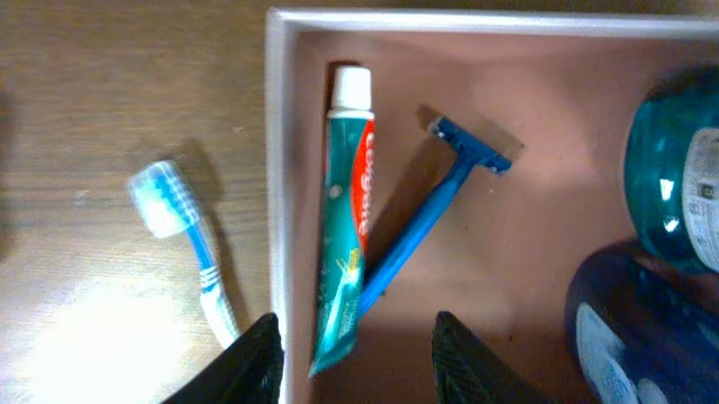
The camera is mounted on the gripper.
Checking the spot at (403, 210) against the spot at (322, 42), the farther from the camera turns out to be the spot at (403, 210).
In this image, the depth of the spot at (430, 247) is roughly 19.9 centimetres.
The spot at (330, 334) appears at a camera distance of 18.6 centimetres.
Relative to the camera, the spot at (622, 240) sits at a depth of 19.2 centimetres.
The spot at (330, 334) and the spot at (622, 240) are 16.2 centimetres apart.
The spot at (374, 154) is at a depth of 18.9 centimetres.
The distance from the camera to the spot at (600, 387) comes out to 17.4 centimetres.
